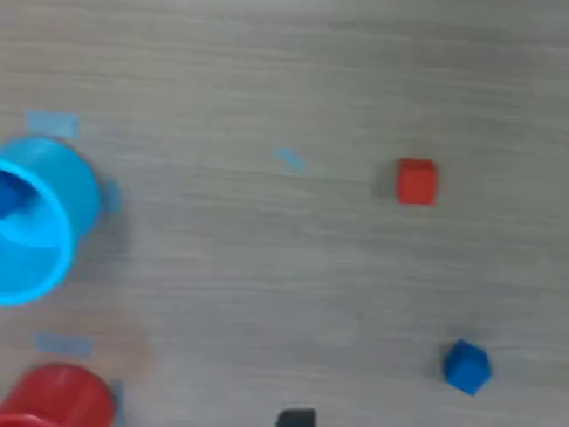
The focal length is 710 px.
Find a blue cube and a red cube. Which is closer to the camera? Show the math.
Blue cube: at (466, 369), depth ≈ 53.1 cm
Red cube: at (417, 183), depth ≈ 47.7 cm
Depths: 47.7 < 53.1
Answer: red cube
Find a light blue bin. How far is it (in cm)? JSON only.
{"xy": [41, 218], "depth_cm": 50.4}
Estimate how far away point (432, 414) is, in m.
0.576
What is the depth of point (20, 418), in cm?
48.5
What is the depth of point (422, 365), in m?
0.559
